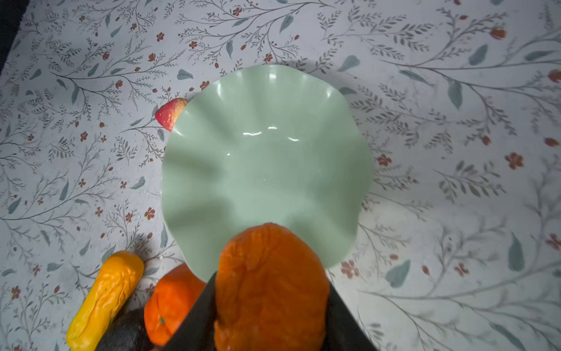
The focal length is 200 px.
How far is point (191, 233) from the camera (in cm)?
21.5
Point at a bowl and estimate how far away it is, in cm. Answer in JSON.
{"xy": [267, 156], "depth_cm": 26.5}
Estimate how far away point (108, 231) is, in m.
0.297
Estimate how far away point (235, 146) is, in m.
0.275
